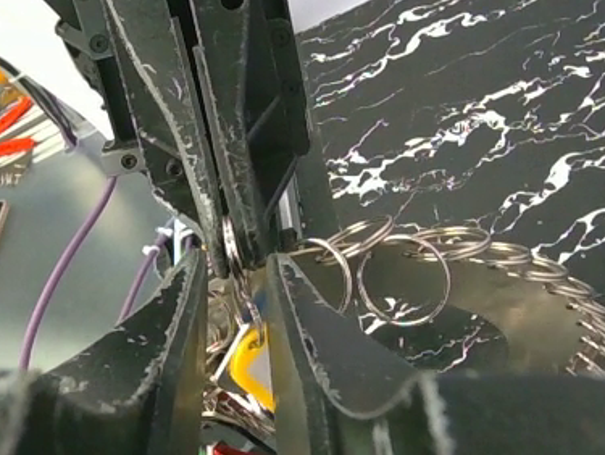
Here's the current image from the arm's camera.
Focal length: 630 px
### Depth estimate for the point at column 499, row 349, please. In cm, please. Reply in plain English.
Looking through the camera, the point at column 499, row 349 is about 43.9 centimetres away.

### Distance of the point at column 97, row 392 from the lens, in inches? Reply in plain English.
The camera sees the point at column 97, row 392 at a depth of 2.8 inches.

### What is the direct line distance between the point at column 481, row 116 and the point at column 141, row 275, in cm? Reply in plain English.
The Euclidean distance from the point at column 481, row 116 to the point at column 141, row 275 measures 34.8 centimetres.

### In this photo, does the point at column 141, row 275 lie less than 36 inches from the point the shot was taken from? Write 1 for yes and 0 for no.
1

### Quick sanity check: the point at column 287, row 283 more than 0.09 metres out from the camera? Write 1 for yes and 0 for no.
1

